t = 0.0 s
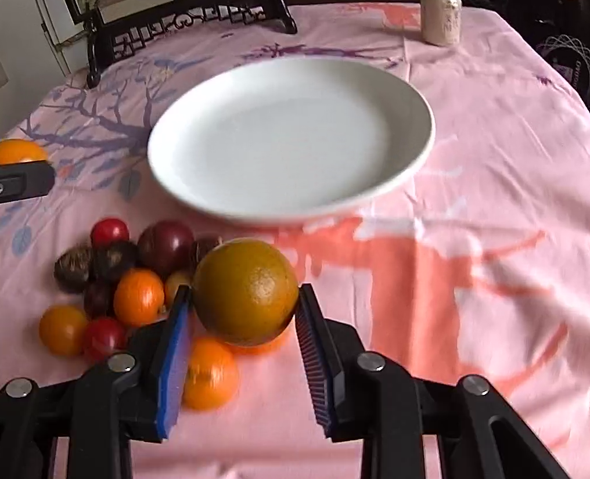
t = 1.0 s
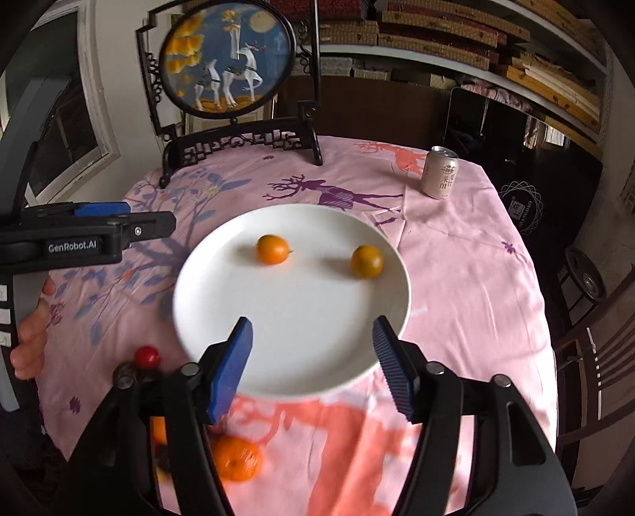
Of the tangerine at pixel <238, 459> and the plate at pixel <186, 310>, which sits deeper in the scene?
plate
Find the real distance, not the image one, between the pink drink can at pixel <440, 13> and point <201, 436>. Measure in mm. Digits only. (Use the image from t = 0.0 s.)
566
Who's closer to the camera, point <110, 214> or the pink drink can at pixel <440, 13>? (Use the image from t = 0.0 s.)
point <110, 214>
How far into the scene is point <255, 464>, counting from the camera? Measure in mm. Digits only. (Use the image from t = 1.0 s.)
136
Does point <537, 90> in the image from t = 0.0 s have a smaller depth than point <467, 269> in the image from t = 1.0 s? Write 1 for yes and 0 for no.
0
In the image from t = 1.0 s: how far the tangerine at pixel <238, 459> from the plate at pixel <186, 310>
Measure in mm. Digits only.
161
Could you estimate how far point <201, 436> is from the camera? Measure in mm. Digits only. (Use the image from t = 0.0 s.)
170
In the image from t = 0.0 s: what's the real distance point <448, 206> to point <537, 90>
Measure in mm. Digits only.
258
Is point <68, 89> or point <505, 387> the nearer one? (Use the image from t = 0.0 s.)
point <505, 387>
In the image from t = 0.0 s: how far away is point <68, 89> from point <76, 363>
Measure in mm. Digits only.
579
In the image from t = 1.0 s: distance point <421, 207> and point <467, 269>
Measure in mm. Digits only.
148
